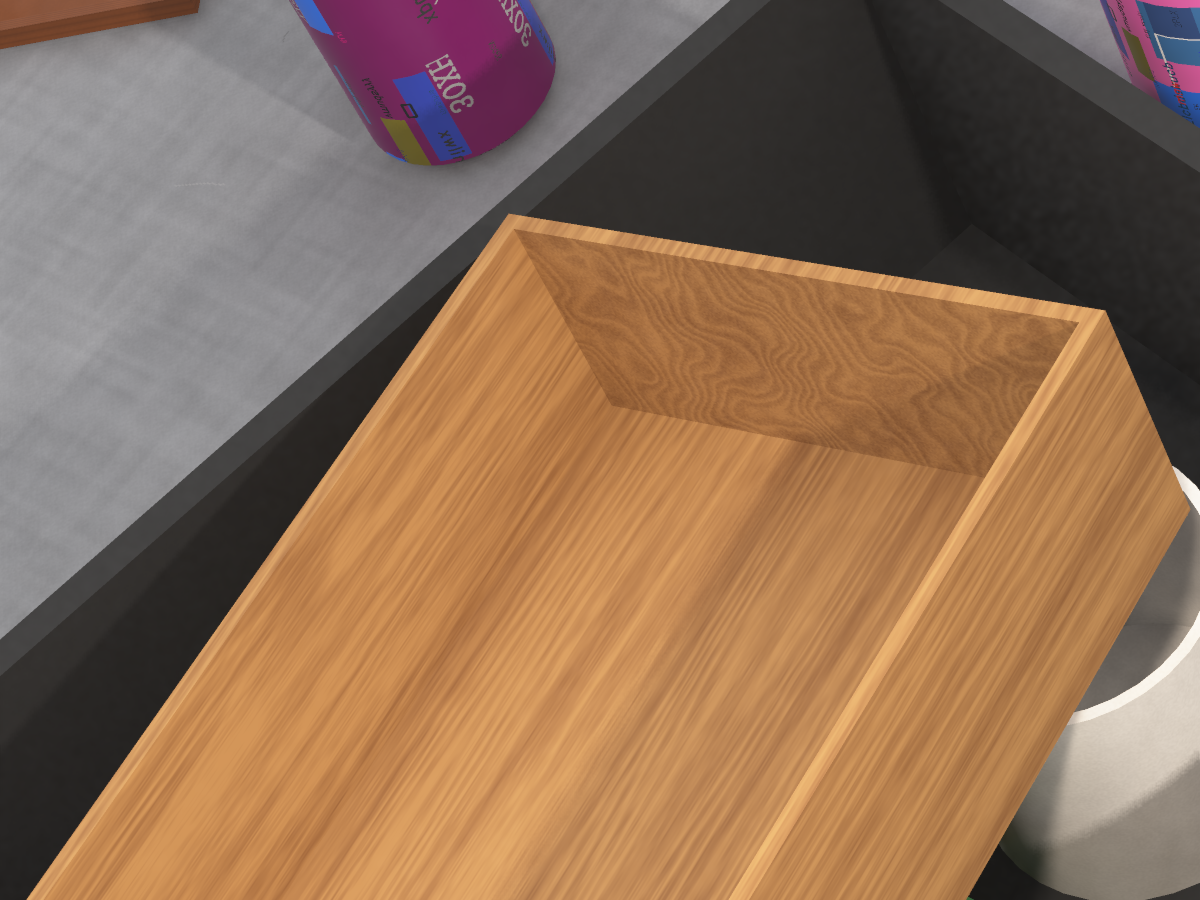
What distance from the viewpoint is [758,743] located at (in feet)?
3.169

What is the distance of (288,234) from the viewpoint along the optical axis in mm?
1246

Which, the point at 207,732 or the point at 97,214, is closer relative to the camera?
the point at 207,732

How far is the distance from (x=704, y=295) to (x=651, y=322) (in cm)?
2.6

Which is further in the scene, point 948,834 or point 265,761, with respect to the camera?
point 265,761

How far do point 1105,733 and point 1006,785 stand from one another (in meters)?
0.042

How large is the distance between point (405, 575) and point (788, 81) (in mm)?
171

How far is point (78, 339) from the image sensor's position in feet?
4.103

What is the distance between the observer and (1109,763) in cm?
96.4

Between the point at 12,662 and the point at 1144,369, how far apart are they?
11.91 inches

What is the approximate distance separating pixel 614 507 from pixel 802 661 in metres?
0.080

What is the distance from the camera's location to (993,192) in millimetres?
1116

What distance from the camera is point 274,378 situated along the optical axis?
3.981 feet

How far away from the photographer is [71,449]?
1225 millimetres

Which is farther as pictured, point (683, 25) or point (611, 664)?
point (683, 25)

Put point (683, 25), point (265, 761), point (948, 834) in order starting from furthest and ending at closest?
point (683, 25) → point (265, 761) → point (948, 834)

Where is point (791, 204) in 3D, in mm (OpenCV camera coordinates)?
(50, -64, 1104)

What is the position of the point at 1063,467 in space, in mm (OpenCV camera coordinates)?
(100, 4, 920)

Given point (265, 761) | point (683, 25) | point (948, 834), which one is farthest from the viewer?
point (683, 25)

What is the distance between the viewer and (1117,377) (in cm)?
93.3

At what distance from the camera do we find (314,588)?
981mm

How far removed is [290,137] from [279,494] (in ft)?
0.816

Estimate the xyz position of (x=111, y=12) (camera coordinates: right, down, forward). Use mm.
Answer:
(-151, -135, 1317)
